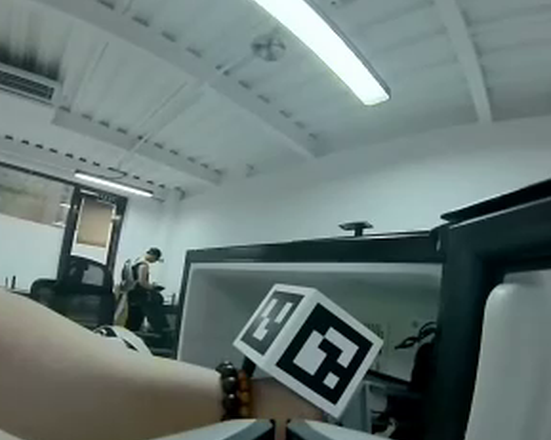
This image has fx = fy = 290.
- Give me the depth of point x=340, y=37.
(A) 1.44 meters
(B) 0.78 meters
- A
- Estimate the distance that separates point x=111, y=143 and point x=340, y=37.
(A) 3.16 meters
(B) 11.40 meters
(C) 6.00 meters
- A
- Seen from the camera, which is farther off, point x=412, y=50 or point x=111, y=143?
(A) point x=412, y=50
(B) point x=111, y=143
- B
- Give the 3D distance separating point x=39, y=248 and point x=506, y=326.
(A) 1.39 meters
(B) 2.68 meters
(C) 5.17 meters
- C
- I wonder if point x=199, y=149 is further away from the camera than point x=506, y=326.
(A) No
(B) Yes
- B
- Looking at this photo, what's the depth of point x=227, y=180?
(A) 10.98 meters
(B) 4.40 meters
(C) 6.95 meters
- B
- What is the true 3D distance from point x=227, y=180 to point x=412, y=50?
(A) 1.88 meters
(B) 3.12 meters
- B
